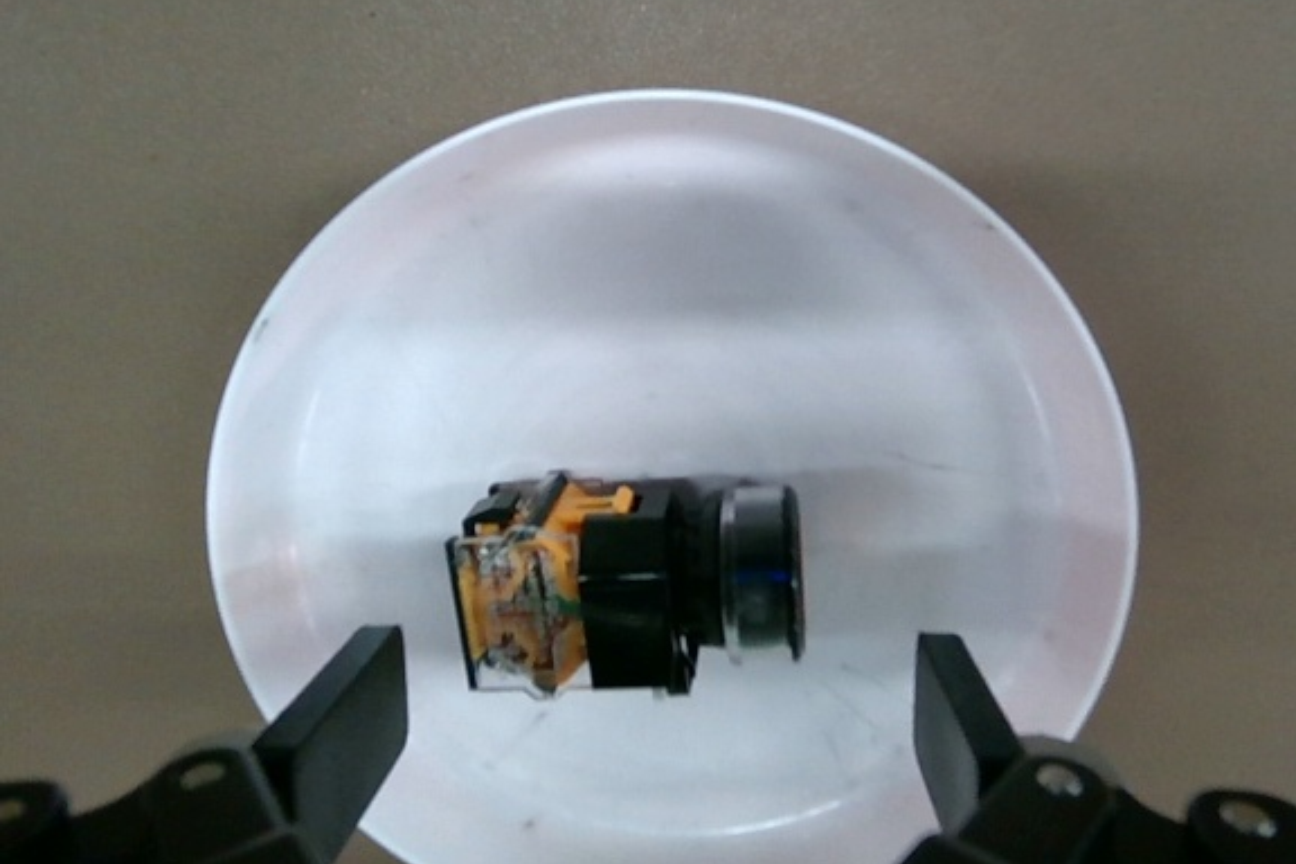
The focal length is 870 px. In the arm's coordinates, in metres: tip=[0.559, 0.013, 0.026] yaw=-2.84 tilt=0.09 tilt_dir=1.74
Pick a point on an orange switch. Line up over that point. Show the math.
Orange switch: at (631, 586)
Where the gripper would land: (668, 653)
Offset right in the picture ≈ -0.007 m
Offset up in the picture ≈ 0.015 m
Picture right, in the arm's axes = (cos(yaw), sin(yaw)) = (cos(-2.84), sin(-2.84)) = (-0.955, -0.297)
Picture up, in the arm's axes = (-sin(yaw), cos(yaw)) = (0.297, -0.955)
Move = offset right × picture right + offset up × picture up = -0.007 × (-0.955, -0.297) + 0.015 × (0.297, -0.955) = (0.011, -0.012) m
Target = tip + move = (0.559, 0.013) + (0.011, -0.012) = (0.570, 0.001) m
Length of the move = √(0.011² + (-0.012)²) = 0.016 m
Lined up before moving (within 0.02 m)? 0.016 < 0.02, so yes
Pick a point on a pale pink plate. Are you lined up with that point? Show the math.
Pale pink plate: at (676, 221)
Where the gripper would land: (668, 653)
Offset right in the picture ≈ 0.001 m
Offset up in the picture ≈ 0.078 m
Picture right, in the arm's axes = (cos(yaw), sin(yaw)) = (cos(-2.84), sin(-2.84)) = (-0.955, -0.297)
Picture up, in the arm's axes = (-sin(yaw), cos(yaw)) = (0.297, -0.955)
Move = offset right × picture right + offset up × picture up = 0.001 × (-0.955, -0.297) + 0.078 × (0.297, -0.955) = (0.022, -0.075) m
Target = tip + move = (0.559, 0.013) + (0.022, -0.075) = (0.581, -0.062) m
Length of the move = √(0.022² + (-0.075)²) = 0.078 m
Lined up (within 0.02 m)? 0.078 ≥ 0.02, so no
